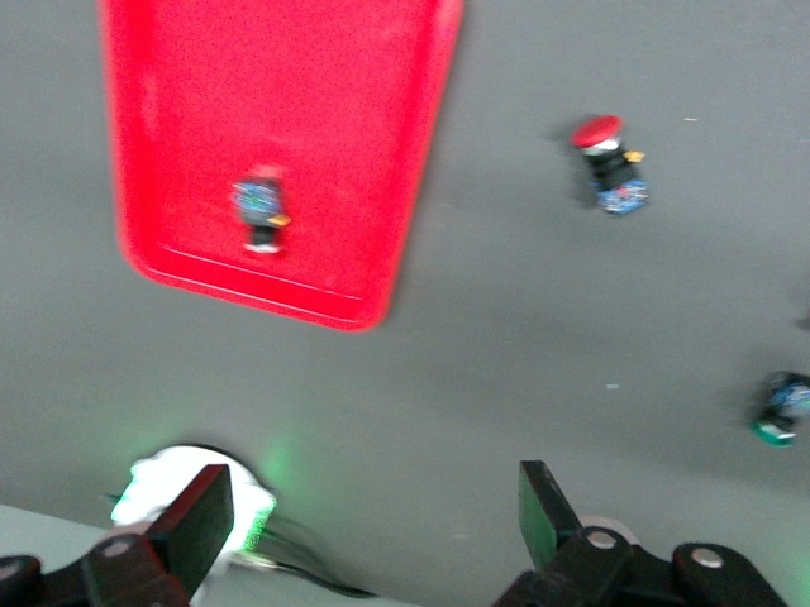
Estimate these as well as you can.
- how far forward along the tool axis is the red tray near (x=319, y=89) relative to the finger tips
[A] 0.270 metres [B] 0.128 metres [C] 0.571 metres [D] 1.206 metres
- A
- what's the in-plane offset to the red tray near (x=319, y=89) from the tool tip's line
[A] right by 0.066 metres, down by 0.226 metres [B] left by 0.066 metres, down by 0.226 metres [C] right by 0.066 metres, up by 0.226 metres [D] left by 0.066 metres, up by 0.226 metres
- D
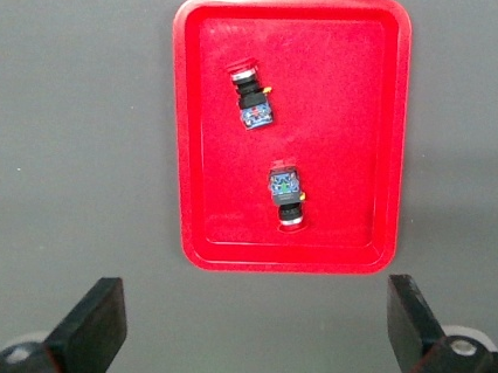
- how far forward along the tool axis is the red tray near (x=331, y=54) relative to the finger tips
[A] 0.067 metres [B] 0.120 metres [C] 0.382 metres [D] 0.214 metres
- C
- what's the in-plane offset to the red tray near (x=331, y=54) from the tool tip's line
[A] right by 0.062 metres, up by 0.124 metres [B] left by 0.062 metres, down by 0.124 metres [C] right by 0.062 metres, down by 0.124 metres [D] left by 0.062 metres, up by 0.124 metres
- A
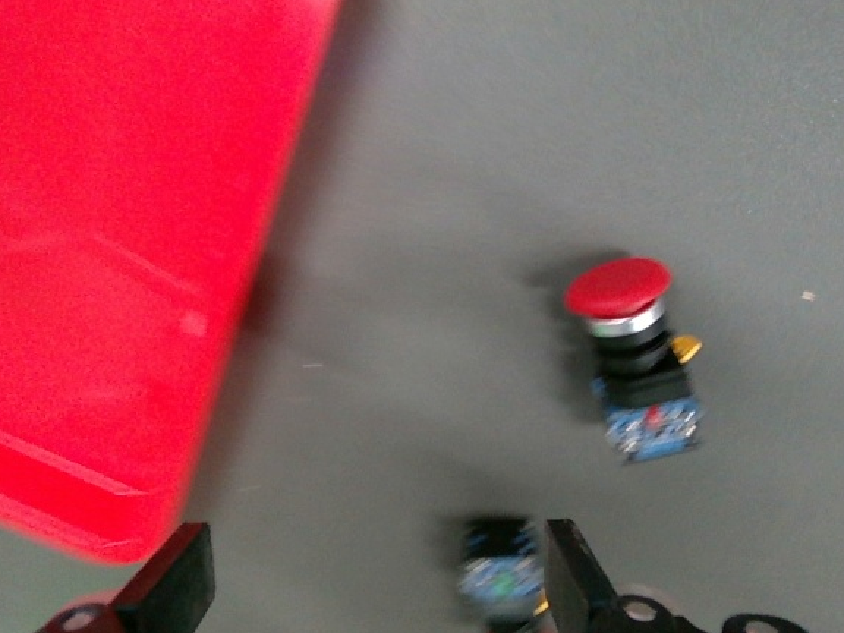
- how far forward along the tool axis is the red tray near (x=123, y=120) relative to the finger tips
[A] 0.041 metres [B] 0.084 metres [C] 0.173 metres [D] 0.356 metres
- B
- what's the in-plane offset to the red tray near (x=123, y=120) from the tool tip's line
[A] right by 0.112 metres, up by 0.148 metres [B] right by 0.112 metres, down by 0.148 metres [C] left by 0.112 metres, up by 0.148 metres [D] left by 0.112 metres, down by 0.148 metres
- C
